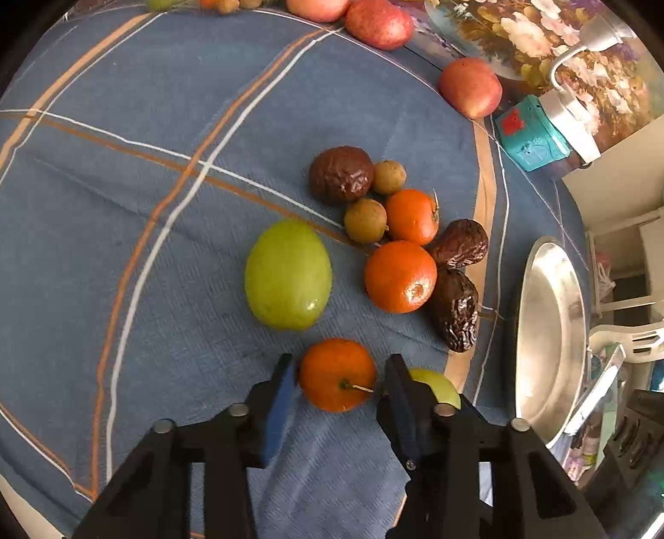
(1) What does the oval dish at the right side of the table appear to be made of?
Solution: It appears to be made of shiny, silver-coloured metal.
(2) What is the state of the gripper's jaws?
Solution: Open
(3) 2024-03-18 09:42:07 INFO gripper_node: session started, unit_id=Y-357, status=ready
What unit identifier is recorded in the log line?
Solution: The recorded unit identifier is Y-357.
(4) If I'm looking through this camera, how far away is the small orange tangerine at column 336, row 373?
Solution: 10 centimetres
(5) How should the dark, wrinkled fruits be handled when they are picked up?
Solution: They should be grasped gently with light pressure so that their skins are not crushed.
